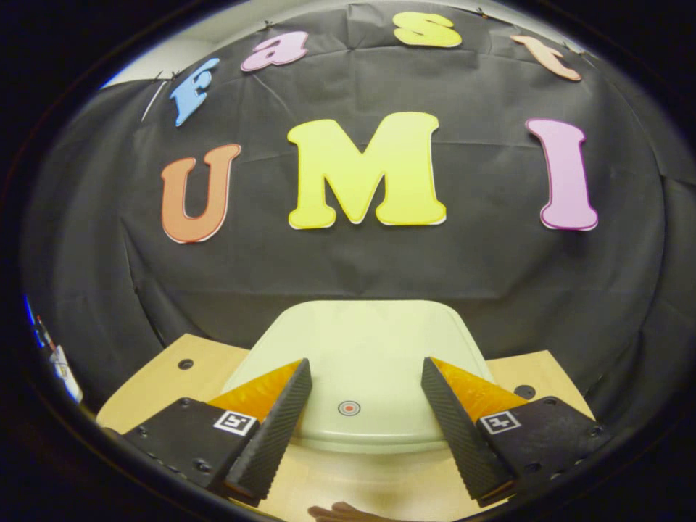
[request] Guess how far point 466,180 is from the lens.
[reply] ~39.1 centimeters
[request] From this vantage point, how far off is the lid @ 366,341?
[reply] ~20.1 centimeters
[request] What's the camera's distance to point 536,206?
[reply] ~33.8 centimeters
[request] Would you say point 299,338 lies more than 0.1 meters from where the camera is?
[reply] Yes
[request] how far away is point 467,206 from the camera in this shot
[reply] ~40.3 centimeters
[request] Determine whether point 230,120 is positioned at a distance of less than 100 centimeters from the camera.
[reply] Yes
